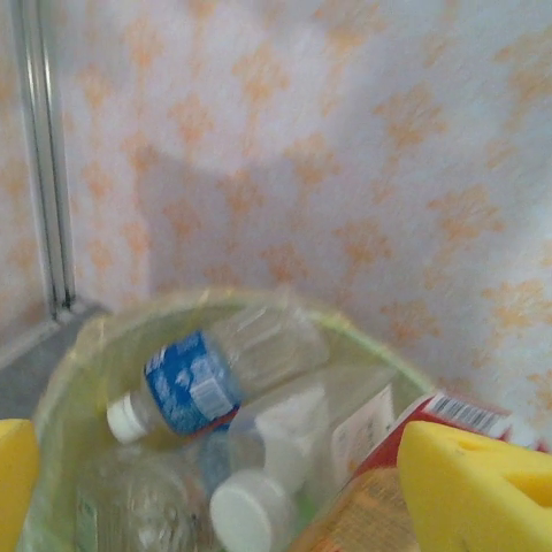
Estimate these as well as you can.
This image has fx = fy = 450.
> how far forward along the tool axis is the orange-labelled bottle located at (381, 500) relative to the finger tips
6 centimeters
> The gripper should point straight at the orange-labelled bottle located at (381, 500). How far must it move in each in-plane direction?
7 centimeters right and 9 centimeters down
